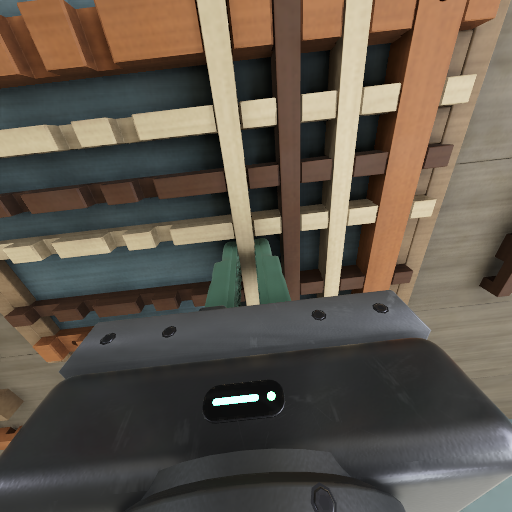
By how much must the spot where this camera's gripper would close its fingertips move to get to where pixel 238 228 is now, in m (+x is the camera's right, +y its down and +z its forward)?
(-0.005, -0.014, -0.025)

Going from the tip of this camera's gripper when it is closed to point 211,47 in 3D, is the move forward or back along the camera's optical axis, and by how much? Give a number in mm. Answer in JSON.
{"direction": "back", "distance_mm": 69}

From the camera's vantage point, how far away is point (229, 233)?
14.2 cm

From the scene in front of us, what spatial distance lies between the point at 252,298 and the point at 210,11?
16.1 cm

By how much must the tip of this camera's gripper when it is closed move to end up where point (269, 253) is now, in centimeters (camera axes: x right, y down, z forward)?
(1.6, 0.2, -2.6)

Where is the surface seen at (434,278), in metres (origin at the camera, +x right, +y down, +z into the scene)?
(0.176, 0.022, 0.207)

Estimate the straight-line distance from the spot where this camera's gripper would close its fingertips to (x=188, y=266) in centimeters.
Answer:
5.2

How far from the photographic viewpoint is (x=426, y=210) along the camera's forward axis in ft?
0.46

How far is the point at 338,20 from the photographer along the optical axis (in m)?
0.10

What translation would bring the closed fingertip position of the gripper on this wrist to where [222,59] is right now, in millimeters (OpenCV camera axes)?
(-9, -88, -66)

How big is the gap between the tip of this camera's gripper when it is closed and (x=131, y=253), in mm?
92

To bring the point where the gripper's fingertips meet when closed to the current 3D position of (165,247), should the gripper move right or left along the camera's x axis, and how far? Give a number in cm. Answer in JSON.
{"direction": "left", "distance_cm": 6.5}

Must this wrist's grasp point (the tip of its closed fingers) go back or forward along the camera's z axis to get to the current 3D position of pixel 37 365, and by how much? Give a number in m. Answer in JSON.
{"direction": "forward", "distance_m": 0.076}

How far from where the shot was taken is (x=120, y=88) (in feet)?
0.38

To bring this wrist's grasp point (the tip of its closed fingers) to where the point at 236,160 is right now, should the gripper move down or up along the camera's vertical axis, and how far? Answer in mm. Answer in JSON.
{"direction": "up", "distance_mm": 50}

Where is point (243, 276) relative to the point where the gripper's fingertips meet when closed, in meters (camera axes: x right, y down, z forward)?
(-0.003, 0.019, -0.006)

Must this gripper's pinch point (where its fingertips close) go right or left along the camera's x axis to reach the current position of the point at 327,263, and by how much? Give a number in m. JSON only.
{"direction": "right", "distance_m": 0.061}

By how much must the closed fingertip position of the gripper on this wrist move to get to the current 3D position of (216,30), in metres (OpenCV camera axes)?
(-0.011, -0.096, -0.071)
